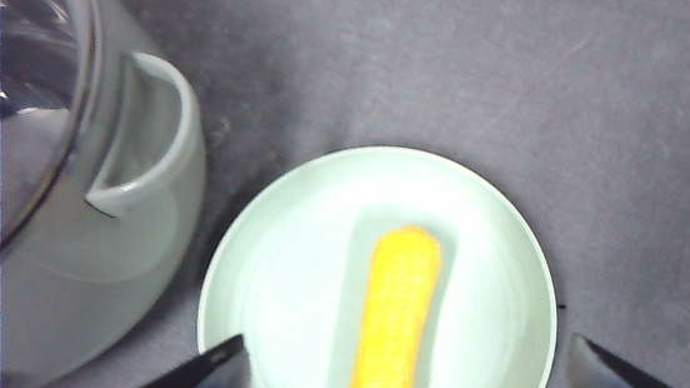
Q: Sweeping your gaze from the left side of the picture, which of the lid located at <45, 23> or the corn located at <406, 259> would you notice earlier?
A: the lid
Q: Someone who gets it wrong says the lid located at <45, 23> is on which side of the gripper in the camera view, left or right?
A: right
